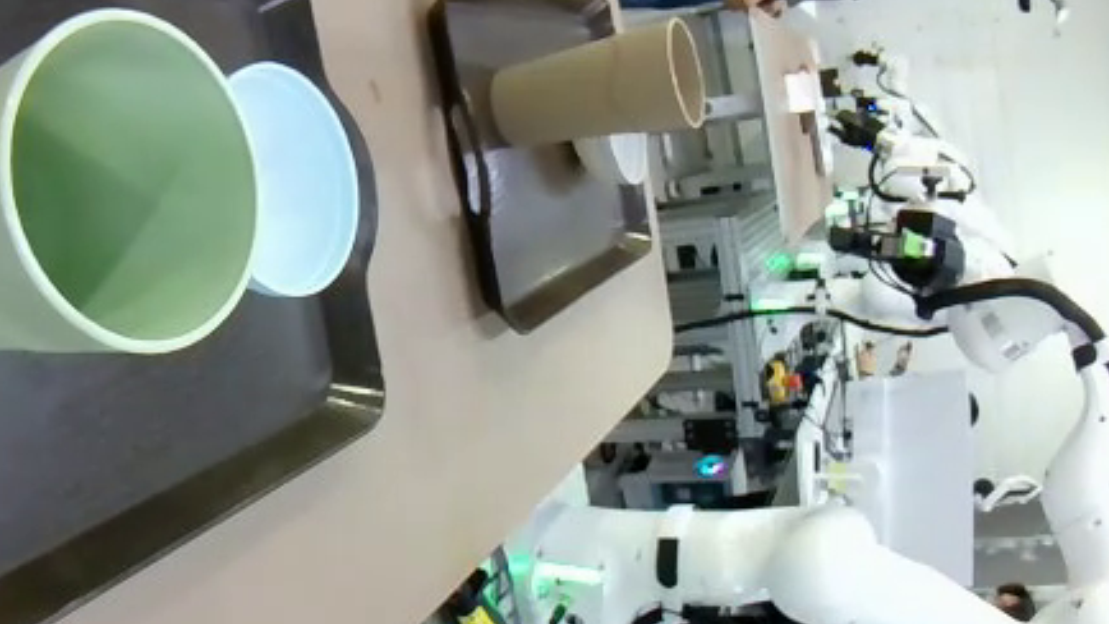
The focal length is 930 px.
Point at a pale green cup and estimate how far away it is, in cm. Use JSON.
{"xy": [75, 208], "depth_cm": 28.5}
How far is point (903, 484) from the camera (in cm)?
220.3
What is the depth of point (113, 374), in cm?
40.4
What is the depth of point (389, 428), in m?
0.60
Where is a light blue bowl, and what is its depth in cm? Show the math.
Pixel: (302, 144)
Opposite edges: (287, 67), (311, 296)
Size in pixels = √((311 − 287)² + (296 − 67)²) = 230 px
Real size ≈ 11.4 cm
Depth = focal length × real size ÷ size in pixels = 930 × 11.4 ÷ 230 = 46.1 cm
